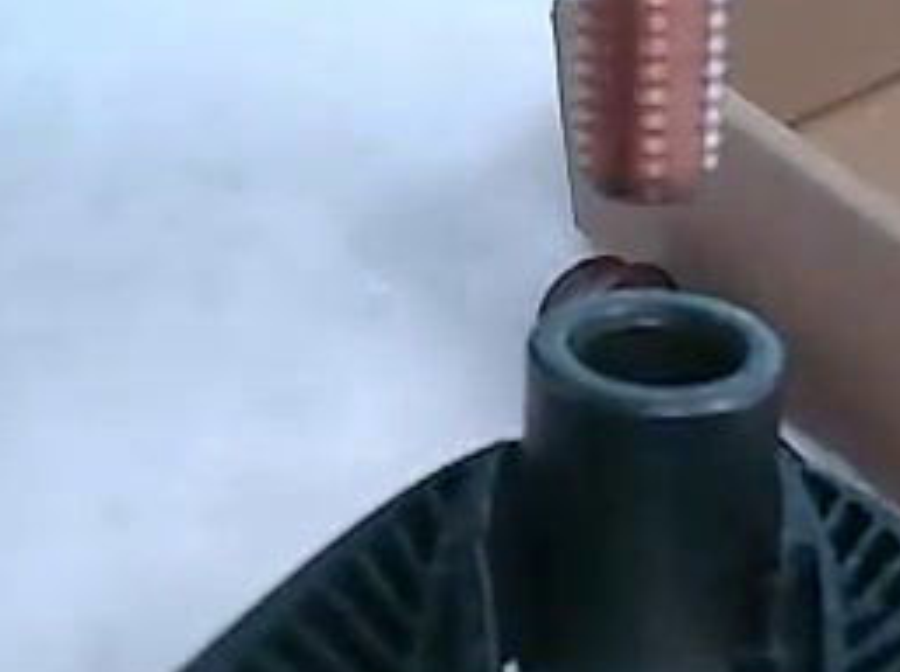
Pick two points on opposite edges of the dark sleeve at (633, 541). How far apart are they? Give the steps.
Actual size ≈ 2.1 cm
Endpoints: (514, 536), (784, 548)
Size in pixels = sqrt((784 - 514)^2 + (548 - 536)^2) = 270 px
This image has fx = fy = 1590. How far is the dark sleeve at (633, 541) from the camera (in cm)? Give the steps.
Depth = focal length * actual size / size in pixels = 1590 * 2.1 / 270 = 12.4 cm
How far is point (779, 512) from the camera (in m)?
0.124
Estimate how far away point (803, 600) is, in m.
0.116
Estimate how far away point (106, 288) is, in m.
0.258
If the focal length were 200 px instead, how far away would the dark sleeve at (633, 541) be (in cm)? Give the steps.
Depth = focal length * actual size / size in pixels = 200 * 2.1 / 270 = 1.6 cm
